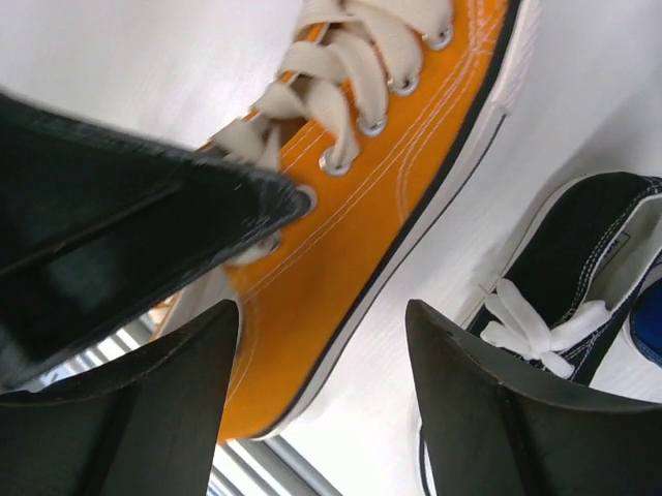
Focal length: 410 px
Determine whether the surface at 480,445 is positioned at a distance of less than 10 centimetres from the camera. Yes.
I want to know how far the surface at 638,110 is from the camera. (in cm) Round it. About 24 centimetres.
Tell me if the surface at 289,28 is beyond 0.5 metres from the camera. No.
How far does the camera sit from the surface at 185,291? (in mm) About 139 millimetres.
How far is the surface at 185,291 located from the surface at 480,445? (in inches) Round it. About 4 inches.
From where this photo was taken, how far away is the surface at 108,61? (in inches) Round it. About 14 inches.
